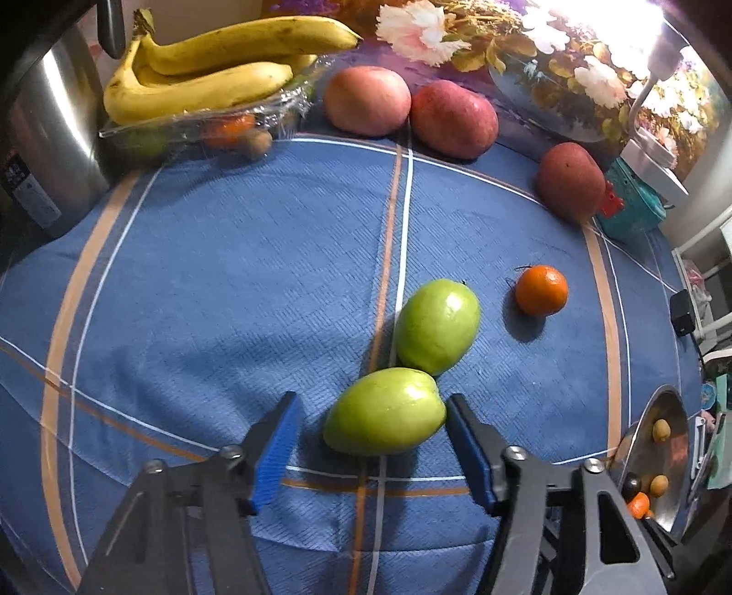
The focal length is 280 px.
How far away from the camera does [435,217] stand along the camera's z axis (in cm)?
17.7

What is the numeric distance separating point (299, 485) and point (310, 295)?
9.6 cm

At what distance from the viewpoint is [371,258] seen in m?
0.16

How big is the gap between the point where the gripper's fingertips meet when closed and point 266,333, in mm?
60

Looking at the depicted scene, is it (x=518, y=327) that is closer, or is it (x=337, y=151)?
(x=518, y=327)

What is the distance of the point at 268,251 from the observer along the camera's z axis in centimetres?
14.9

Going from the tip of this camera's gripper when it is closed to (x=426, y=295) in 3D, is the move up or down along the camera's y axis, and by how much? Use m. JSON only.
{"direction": "up", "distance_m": 0.047}

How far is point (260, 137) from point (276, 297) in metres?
0.12

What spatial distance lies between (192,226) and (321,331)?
11.0 centimetres

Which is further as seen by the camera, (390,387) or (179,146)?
(179,146)

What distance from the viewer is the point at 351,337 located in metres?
0.14

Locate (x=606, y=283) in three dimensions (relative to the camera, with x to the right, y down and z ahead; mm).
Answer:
(232, -38, 201)

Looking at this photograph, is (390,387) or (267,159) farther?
(267,159)

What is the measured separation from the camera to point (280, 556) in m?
0.10

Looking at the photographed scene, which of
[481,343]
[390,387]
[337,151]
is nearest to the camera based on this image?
[390,387]

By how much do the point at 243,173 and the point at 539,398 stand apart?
25.0 cm

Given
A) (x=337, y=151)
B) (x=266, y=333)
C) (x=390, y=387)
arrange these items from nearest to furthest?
(x=390, y=387) < (x=266, y=333) < (x=337, y=151)

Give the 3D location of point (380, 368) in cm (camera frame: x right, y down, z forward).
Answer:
(0.5, 2.3, 14.0)

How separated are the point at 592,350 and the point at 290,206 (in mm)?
246

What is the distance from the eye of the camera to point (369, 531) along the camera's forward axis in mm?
111

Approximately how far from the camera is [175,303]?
12.9 centimetres

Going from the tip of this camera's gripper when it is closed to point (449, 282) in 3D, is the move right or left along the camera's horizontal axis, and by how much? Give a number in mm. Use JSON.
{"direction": "right", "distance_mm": 38}

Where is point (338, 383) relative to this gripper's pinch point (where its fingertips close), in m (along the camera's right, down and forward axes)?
(-0.015, -0.005, 0.004)

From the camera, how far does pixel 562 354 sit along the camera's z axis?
0.16 metres

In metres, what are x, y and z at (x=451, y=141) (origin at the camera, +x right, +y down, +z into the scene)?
(0.065, -0.146, 0.186)

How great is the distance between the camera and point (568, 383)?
158 mm

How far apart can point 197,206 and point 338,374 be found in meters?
0.14
